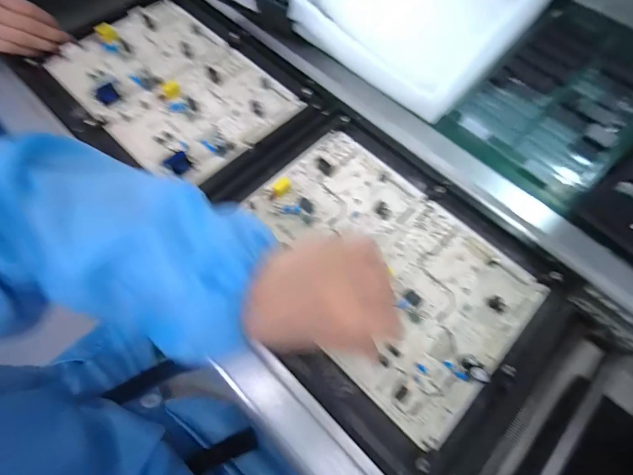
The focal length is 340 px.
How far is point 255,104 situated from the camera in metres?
0.423

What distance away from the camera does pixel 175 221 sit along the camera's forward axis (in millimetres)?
228

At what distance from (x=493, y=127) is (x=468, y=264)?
0.173 meters

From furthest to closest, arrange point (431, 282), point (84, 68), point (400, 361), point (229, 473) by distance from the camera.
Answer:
point (84, 68)
point (229, 473)
point (431, 282)
point (400, 361)

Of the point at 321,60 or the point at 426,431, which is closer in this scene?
the point at 426,431

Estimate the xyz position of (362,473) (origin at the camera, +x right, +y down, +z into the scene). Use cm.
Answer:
(3.7, 18.8, 27.1)

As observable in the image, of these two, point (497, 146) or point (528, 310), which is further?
point (497, 146)

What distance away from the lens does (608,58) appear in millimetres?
420

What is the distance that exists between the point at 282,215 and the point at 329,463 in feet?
0.769

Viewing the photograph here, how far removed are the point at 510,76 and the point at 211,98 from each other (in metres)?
0.372

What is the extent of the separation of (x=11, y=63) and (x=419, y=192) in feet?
1.754

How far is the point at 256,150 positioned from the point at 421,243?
21.6cm

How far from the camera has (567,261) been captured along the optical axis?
0.356 meters

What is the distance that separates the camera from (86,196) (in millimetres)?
252

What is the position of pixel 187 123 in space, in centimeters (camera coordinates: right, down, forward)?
(-16.0, -14.2, 42.2)

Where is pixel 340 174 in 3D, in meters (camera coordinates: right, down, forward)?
(0.028, -0.074, 0.397)

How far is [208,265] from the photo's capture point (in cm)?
20.1

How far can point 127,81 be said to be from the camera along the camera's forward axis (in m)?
0.438

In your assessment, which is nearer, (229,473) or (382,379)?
(382,379)

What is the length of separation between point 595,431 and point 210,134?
0.556m

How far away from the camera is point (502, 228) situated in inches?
14.70

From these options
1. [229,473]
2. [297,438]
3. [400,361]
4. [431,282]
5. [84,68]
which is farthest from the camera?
[84,68]

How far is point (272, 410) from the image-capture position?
0.943ft
